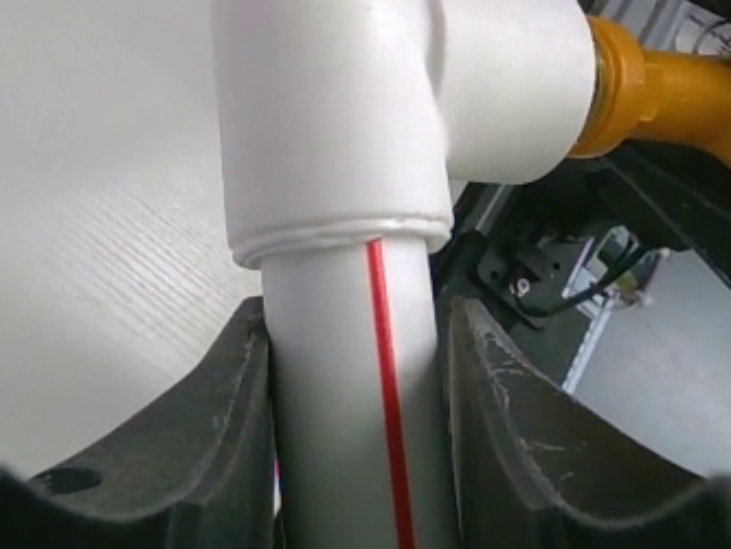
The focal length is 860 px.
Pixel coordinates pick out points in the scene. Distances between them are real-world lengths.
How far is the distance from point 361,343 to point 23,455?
0.401 meters

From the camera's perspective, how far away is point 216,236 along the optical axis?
0.533m

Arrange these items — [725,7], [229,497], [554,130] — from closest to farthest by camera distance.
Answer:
[229,497], [554,130], [725,7]

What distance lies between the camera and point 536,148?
0.153m

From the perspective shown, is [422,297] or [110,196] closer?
[422,297]

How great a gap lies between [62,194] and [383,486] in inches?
16.76

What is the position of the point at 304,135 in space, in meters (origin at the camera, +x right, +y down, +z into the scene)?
(-0.009, -0.020, 0.125)

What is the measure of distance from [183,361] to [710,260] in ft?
1.176

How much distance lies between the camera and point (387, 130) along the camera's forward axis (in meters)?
0.127

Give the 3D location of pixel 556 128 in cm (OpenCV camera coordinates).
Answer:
(3.5, -2.7, 15.3)

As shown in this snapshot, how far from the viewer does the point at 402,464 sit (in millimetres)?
120

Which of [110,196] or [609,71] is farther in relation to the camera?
[110,196]

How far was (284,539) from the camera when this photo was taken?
0.119 meters

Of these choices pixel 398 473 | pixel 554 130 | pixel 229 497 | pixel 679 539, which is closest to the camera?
pixel 679 539

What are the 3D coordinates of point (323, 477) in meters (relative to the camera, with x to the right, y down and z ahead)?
(-0.006, 0.028, 0.120)

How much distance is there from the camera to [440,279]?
585mm

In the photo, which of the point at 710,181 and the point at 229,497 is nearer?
the point at 229,497

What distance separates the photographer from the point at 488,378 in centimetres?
10.5

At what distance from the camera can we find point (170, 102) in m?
0.535

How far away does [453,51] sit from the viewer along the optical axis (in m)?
0.136

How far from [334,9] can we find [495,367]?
5.9cm

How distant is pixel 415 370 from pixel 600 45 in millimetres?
82

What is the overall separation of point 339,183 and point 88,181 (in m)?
0.416
